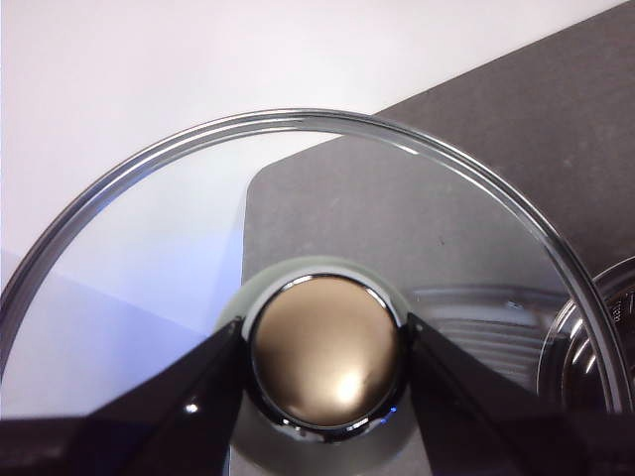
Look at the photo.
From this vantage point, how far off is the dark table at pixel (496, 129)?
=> 653 mm.
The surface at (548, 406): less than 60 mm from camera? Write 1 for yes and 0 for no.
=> 0
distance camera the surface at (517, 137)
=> 630 mm.
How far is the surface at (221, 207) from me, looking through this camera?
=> 786 mm.
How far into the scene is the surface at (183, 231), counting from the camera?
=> 806 mm.
